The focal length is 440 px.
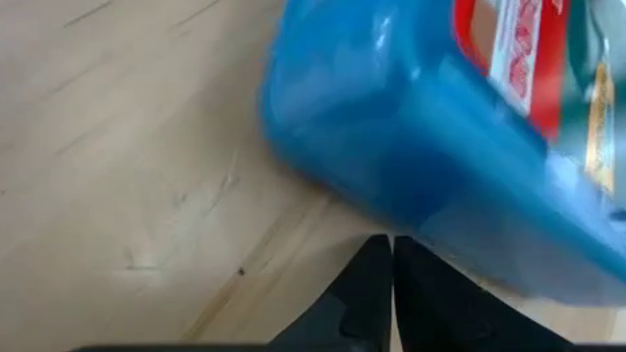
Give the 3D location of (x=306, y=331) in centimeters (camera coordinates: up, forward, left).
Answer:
(-2.2, 6.1, 0.1)

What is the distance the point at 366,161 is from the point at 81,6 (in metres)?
0.059

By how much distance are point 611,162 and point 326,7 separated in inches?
2.95

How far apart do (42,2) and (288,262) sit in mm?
66

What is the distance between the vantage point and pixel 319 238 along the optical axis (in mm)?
101

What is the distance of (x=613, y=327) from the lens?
6.57 inches

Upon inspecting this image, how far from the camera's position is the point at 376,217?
110mm

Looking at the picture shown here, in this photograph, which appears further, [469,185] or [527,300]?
[527,300]

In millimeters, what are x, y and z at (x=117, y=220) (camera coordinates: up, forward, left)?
(-8, 80, 35)

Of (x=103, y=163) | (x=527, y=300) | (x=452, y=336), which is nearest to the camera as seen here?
(x=452, y=336)

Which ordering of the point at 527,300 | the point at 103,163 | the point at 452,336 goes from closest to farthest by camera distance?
1. the point at 452,336
2. the point at 103,163
3. the point at 527,300

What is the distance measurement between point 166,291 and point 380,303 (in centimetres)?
4.0

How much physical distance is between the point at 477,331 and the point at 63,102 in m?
0.077

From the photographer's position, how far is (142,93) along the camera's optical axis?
8.5 cm

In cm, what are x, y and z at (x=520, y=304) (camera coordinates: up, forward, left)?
(-4.3, 13.7, -6.9)

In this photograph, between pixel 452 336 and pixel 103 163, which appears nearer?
pixel 452 336

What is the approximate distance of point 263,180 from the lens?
9.6cm

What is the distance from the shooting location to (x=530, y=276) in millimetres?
116

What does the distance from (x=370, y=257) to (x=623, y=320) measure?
6.04 inches

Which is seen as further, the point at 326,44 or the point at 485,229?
the point at 485,229

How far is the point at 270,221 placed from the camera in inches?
3.76

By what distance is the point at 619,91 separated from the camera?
10.3 cm

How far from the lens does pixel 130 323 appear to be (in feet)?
0.261
